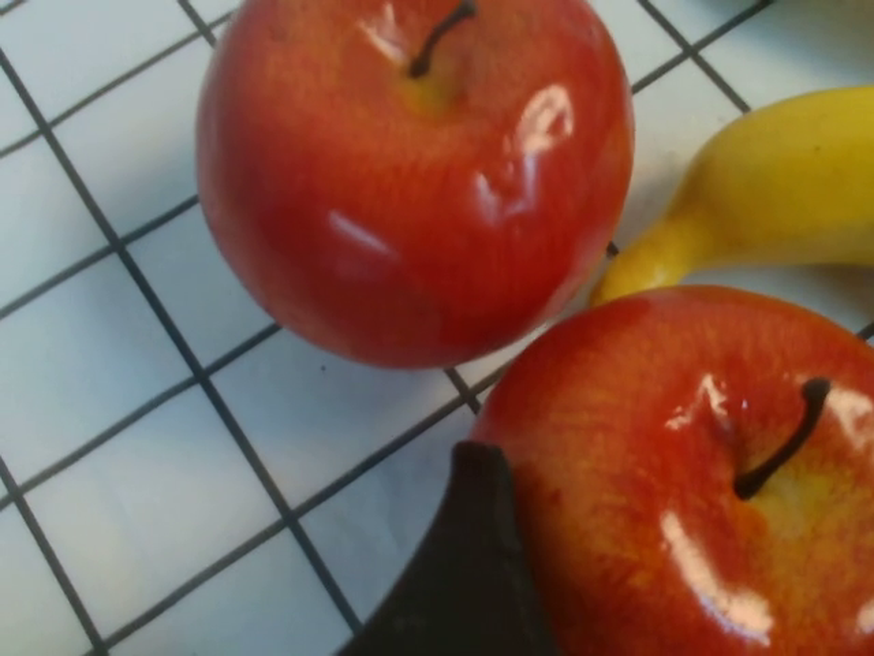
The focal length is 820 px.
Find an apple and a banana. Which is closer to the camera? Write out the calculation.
Apple: at (414, 163), depth ≈ 12.3 cm
Banana: at (779, 187), depth ≈ 16.1 cm
Depths: 12.3 < 16.1
Closer: apple
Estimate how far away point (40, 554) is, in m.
0.183
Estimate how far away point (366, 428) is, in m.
0.181
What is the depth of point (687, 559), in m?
0.093
